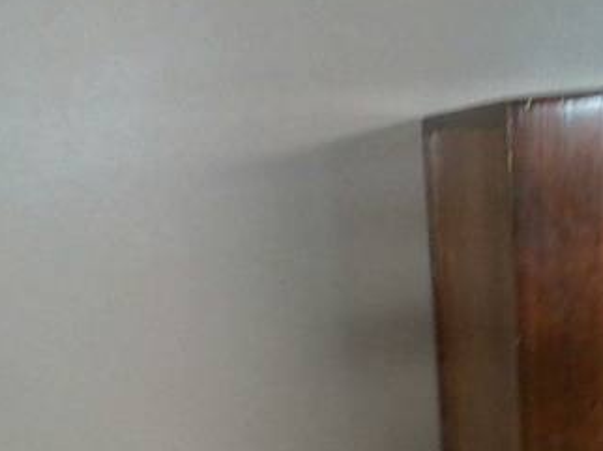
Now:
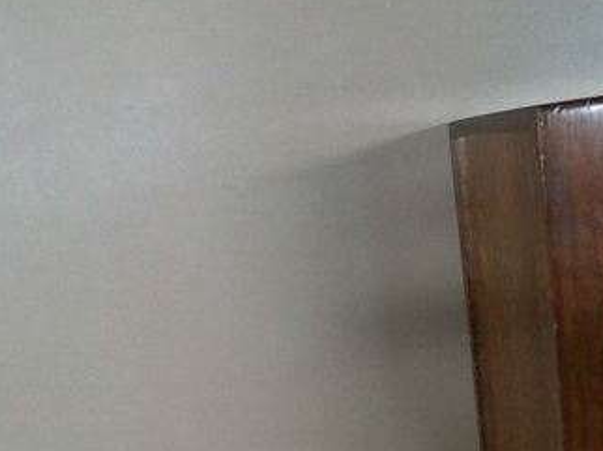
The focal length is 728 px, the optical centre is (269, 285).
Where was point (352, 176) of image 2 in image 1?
[319, 170]
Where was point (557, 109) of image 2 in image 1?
[528, 105]
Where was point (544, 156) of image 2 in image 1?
[512, 155]
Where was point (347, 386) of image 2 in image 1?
[305, 391]
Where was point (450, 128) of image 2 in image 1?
[423, 123]
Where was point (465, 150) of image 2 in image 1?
[437, 147]
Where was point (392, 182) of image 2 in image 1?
[361, 178]
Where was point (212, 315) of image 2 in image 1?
[166, 310]
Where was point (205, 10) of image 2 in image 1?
out of view
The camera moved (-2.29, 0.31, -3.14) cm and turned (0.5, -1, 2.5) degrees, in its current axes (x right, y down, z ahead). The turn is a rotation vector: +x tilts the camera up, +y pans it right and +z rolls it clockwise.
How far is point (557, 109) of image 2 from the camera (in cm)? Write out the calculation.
Match in image 1: (528, 105)
Lens distortion: small
With the camera's turn undone = (528, 105) rotated by (-0.5, 1, -2.5) degrees = (534, 99)
Parallax in x = 534 − 557 = -23 px
Pixels from centre = 534 − 269 = 265 px
Depth = (focal length × move right − pixels from centre × move ahead) / parallax = (728 × (-2.29) − 265 × (-3.14)) / (-23) = (-1667.12 − (-832.1)) / (-23) = -835.02 / (-23) = 36.3 cm
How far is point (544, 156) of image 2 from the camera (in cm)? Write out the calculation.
Match in image 1: (512, 155)
Lens distortion: small
With the camera's turn undone = (512, 155) rotated by (-0.5, 1, -2.5) degrees = (520, 150)
Parallax in x = 520 − 544 = -24 px
Pixels from centre = 520 − 269 = 251 px
Depth = (focal length × move right − pixels from centre × move ahead) / parallax = (728 × (-2.29) − 251 × (-3.14)) / (-24) = (-1667.12 − (-788.14)) / (-24) = -878.98 / (-24) = 36.6 cm
